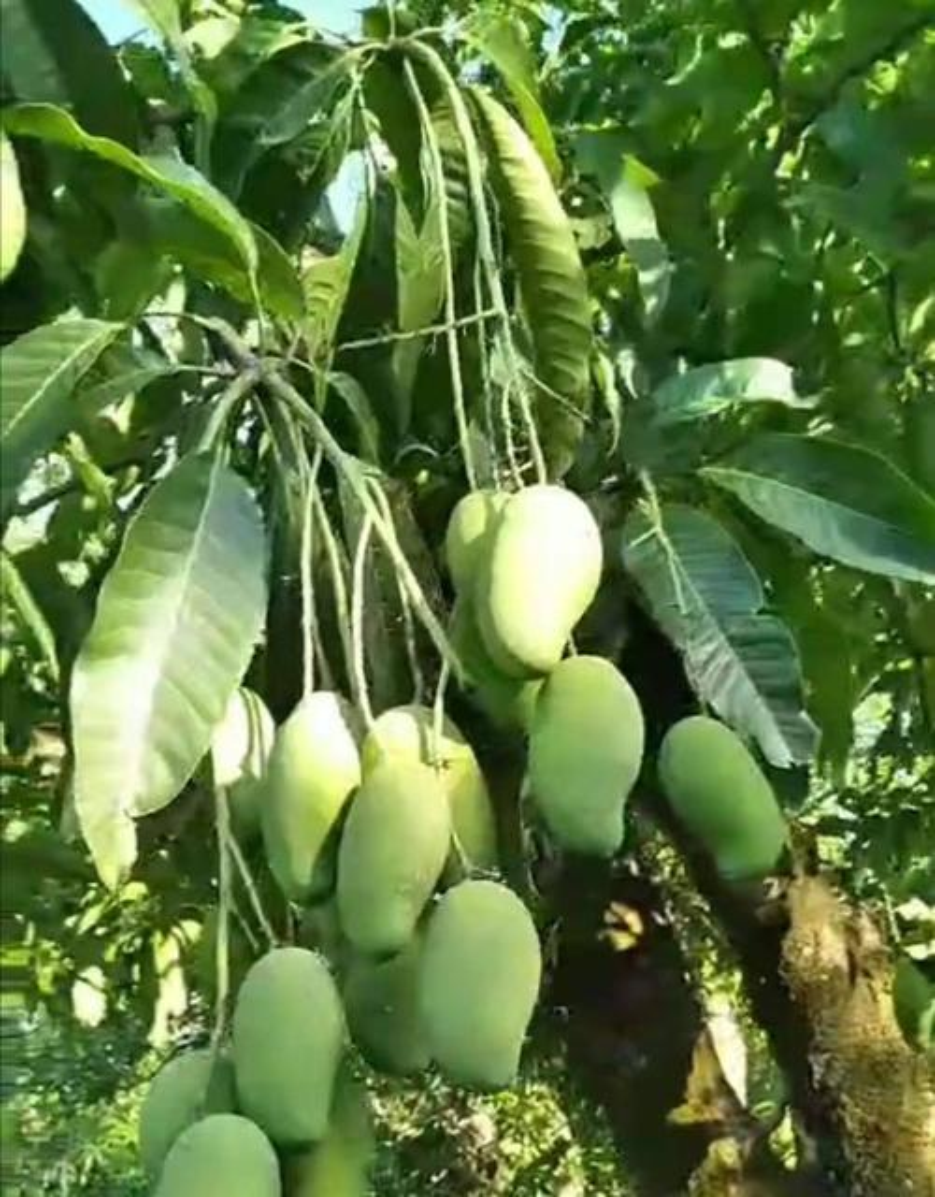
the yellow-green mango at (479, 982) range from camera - 1.81 m
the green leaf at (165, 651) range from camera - 1.82 m
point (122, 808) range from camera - 1.75 m
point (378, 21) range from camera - 2.26 m
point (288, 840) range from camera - 1.87 m
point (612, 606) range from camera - 2.38 m
